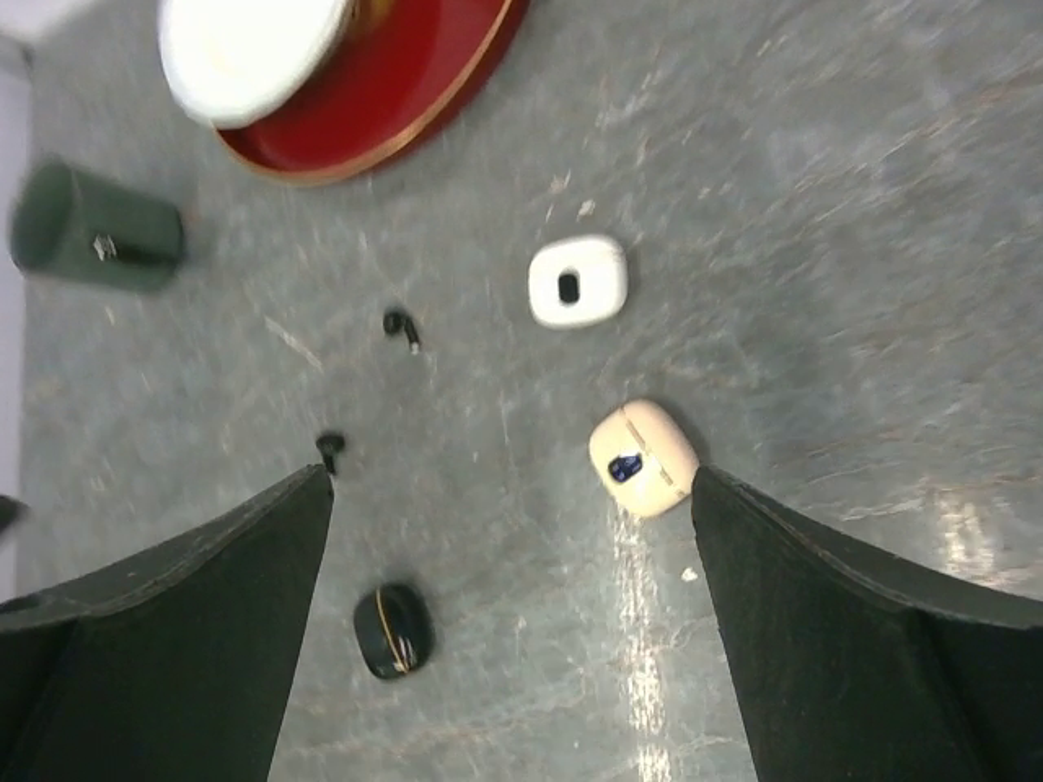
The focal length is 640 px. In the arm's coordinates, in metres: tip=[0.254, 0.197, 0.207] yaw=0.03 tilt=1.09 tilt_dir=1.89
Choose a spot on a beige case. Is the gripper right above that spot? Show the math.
Beige case: pixel (639, 427)
Spot straight below the gripper: (701, 482)
Error right in the image ~ -0.022 m
Error up in the image ~ 0.027 m
Image right, in the arm's axes = (cos(yaw), sin(yaw)) = (cos(0.03), sin(0.03)) = (1.000, 0.030)
Image up, in the arm's axes = (-sin(yaw), cos(yaw)) = (-0.030, 1.000)
Move = error right * image right + error up * image up = -0.022 * (1.000, 0.030) + 0.027 * (-0.030, 1.000) = (-0.023, 0.026) m
New position = tip + move = (0.254, 0.197) + (-0.023, 0.026) = (0.231, 0.223) m
Distance to move = sqrt((-0.023)**2 + 0.026**2) = 0.035 m
Lined up (within 0.02 m)? 0.035 >= 0.02, so no
